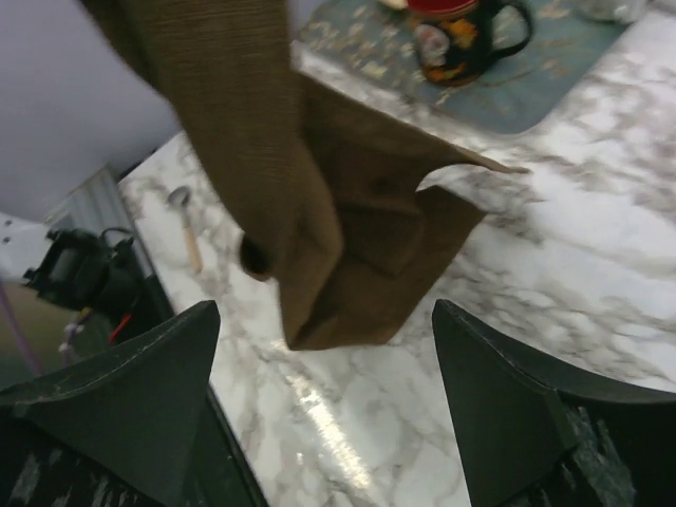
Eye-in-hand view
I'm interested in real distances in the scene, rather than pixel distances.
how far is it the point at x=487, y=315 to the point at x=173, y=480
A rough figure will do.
36cm
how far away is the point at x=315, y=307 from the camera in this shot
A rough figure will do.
46cm
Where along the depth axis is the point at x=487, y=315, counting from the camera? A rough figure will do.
41cm
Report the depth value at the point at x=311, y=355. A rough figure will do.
46cm
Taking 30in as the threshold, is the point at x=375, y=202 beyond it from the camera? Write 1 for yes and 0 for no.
0
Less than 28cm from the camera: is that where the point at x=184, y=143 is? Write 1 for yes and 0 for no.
0
